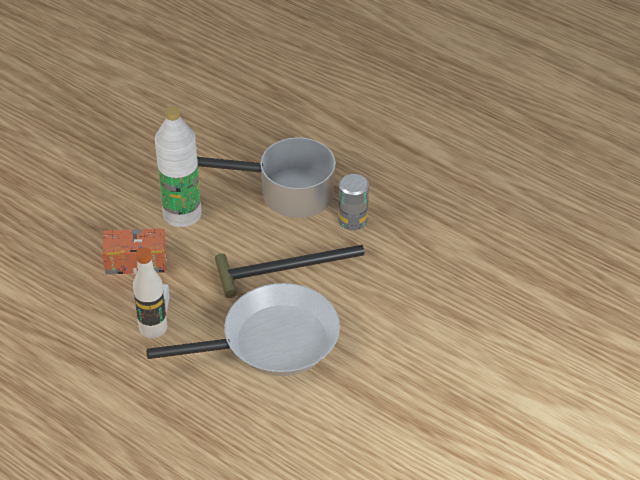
camera to the surface at (425, 11) distance pls -> 3.69 m
how far away is the hammer at (278, 265) from the camera in this shot -> 3.03 m
For this image, is the surface at (260, 351) less than 2 m away from the camera? -> No
Please tell me the depth of the can at (353, 202) as seen from the camera. -> 3.06 m
Camera distance of the surface at (582, 185)? -> 3.24 m
what's the real distance the can at (353, 202) to the surface at (259, 324) -> 0.35 m
How far is the pot at (290, 176) from the surface at (105, 41)? -> 0.70 m
Let me know the depth of the surface at (259, 324). -> 2.94 m
